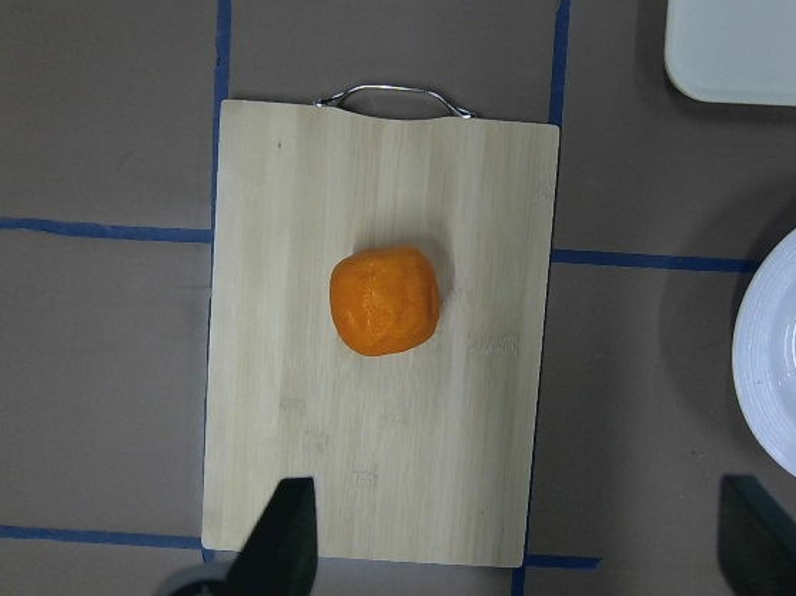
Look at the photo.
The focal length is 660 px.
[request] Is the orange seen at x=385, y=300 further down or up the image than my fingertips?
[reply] Up.
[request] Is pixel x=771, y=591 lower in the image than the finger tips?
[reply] Yes.
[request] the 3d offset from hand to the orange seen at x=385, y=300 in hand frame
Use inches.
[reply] Left by 2.3 inches, up by 0.1 inches, forward by 10.0 inches.
